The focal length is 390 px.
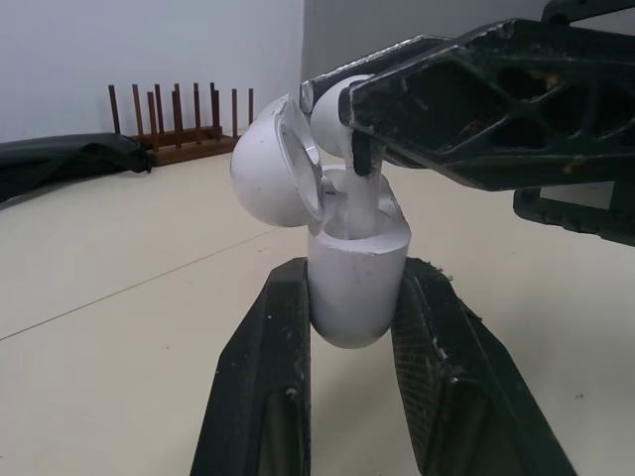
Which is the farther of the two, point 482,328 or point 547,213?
point 547,213

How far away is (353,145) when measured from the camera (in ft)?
0.222

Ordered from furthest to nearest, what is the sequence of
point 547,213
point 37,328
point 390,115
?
1. point 37,328
2. point 547,213
3. point 390,115

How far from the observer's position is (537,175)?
67mm

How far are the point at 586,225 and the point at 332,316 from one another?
0.070 metres

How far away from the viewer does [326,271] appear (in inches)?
2.95

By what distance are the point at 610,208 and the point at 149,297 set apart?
0.244 m

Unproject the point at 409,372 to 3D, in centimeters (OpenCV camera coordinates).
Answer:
(1.7, 2.5, 7.2)

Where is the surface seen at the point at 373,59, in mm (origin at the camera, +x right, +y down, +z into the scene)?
(12, -40, 87)

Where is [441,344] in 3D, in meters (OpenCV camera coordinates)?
(0.020, 0.017, 0.063)

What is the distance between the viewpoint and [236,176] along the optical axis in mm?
69

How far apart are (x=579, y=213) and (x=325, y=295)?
7.0 cm

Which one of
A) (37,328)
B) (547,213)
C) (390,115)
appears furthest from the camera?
(37,328)

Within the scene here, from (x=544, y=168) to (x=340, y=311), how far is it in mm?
45

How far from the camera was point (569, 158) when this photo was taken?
0.067 metres

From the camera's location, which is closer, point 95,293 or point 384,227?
point 384,227

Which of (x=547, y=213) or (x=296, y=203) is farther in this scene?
(x=547, y=213)

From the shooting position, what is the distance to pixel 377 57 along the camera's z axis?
0.287 ft

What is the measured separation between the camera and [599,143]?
0.218ft

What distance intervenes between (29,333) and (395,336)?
0.727 ft

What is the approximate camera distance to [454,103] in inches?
2.37

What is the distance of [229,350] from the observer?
6.5cm

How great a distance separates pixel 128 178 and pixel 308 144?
0.477 m
